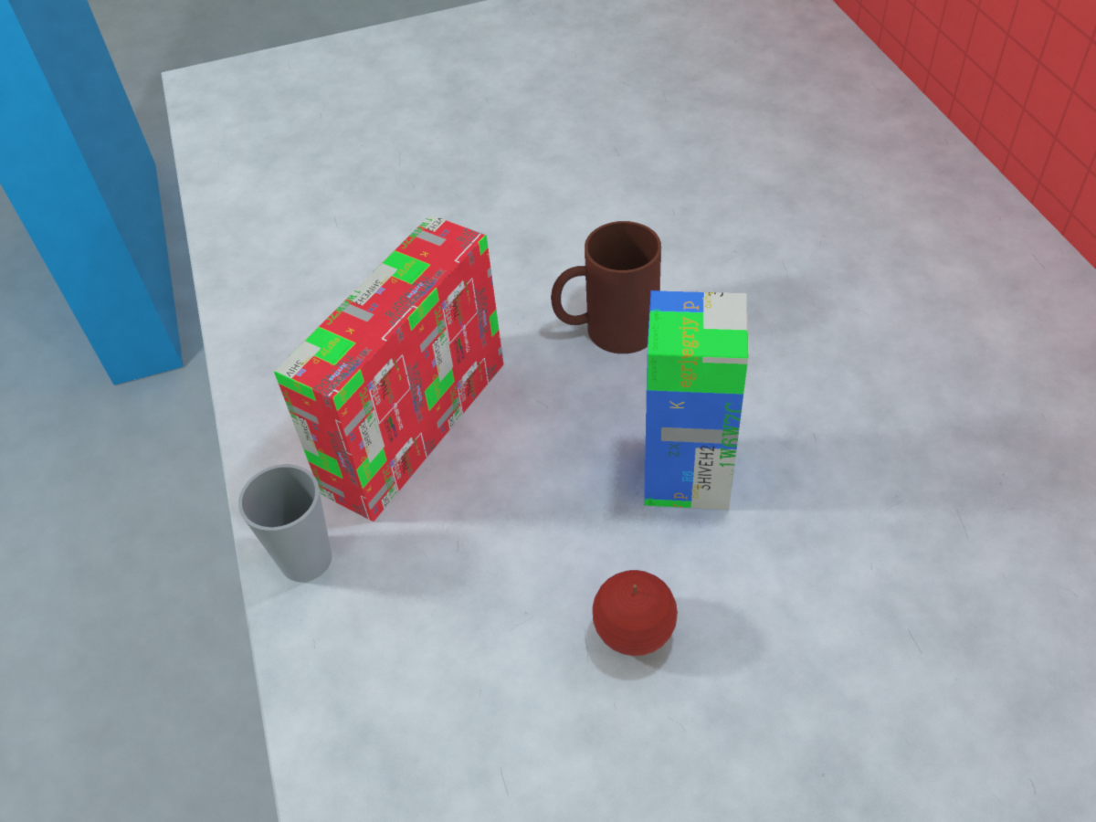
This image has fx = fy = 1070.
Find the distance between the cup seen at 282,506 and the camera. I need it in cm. 91.8
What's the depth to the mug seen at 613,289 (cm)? 101.0
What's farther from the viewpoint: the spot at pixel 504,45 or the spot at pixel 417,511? spot at pixel 504,45
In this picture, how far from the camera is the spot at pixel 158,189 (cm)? 247.9
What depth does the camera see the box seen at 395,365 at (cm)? 89.4
